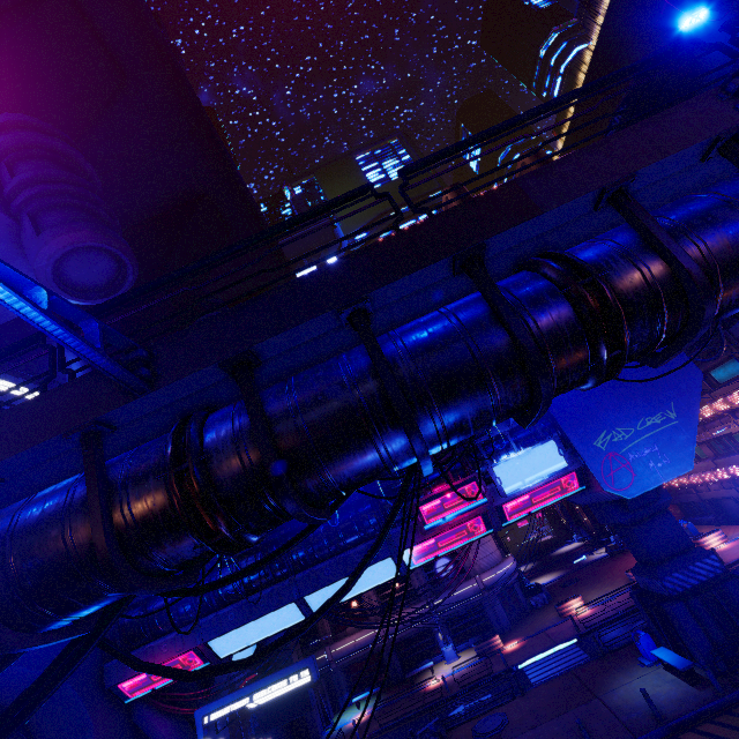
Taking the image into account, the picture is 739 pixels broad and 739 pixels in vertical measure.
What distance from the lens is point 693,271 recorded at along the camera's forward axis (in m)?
3.98

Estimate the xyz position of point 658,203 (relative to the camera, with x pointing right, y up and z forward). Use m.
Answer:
(4.20, 2.41, 5.37)

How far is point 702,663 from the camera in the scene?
1487 centimetres

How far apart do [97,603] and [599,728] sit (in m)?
21.2

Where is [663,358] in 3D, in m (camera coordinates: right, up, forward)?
(3.84, 0.14, 4.82)

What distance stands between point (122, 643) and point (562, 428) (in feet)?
78.4

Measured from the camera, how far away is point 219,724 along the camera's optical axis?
66.6 ft

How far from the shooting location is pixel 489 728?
1909cm

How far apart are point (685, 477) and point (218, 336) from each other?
150ft

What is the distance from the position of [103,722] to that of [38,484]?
19.8 meters

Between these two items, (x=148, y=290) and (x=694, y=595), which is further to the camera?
(x=694, y=595)

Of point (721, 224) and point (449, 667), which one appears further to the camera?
point (449, 667)

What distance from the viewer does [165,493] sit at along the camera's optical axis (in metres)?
4.12

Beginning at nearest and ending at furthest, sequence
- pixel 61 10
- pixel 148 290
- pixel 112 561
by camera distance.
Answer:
pixel 112 561, pixel 148 290, pixel 61 10

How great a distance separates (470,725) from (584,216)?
87.5 ft

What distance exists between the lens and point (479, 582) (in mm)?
32969

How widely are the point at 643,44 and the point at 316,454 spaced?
109114mm

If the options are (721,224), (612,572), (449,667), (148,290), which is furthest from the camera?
(612,572)

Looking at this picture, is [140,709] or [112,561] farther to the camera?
[140,709]

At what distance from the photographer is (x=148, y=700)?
17.9 metres

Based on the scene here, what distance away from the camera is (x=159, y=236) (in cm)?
5675

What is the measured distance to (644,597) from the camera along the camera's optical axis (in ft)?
62.6

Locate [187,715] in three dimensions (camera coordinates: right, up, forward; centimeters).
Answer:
(-944, -1796, 1919)
